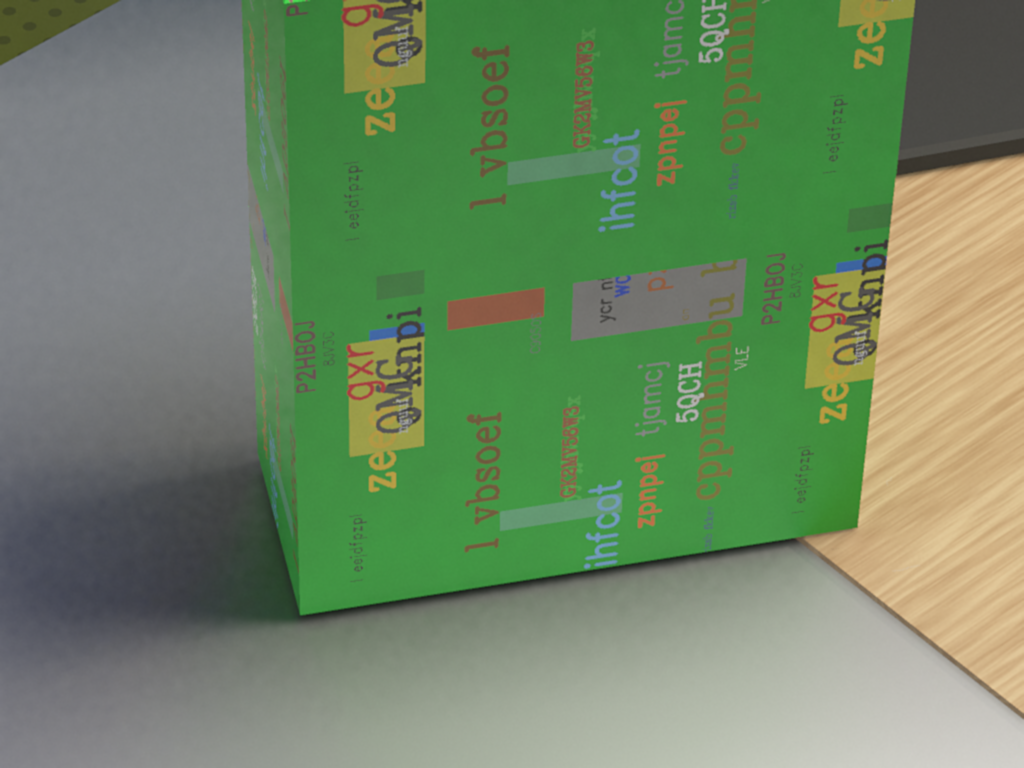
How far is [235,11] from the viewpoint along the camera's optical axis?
4.222ft

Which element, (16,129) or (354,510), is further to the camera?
(16,129)

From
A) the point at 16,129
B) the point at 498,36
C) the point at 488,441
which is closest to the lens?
the point at 498,36

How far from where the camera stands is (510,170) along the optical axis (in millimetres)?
1006

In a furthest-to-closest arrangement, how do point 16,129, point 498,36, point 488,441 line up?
point 16,129
point 488,441
point 498,36

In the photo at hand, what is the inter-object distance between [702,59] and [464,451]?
0.135 metres

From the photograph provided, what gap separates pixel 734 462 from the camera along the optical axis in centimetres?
109.6

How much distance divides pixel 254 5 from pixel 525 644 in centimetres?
19.6

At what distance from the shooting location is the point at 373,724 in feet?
3.529

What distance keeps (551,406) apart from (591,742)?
3.48 inches

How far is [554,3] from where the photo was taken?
97.3 cm

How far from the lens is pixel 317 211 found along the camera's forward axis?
1001mm

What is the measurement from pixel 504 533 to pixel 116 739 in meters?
0.116

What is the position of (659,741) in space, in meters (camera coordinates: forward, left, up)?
(1.073, -0.038, -0.093)

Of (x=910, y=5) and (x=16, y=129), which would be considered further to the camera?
(x=16, y=129)

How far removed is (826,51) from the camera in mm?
1003

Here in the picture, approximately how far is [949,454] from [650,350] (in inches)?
4.97

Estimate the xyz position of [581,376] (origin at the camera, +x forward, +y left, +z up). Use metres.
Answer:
(1.061, -0.018, 0.002)

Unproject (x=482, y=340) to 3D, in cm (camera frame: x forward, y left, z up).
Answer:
(104.4, 0.7, 1.1)

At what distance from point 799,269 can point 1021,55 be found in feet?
0.765

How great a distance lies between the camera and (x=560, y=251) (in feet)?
3.375

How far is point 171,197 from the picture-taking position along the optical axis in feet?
4.014
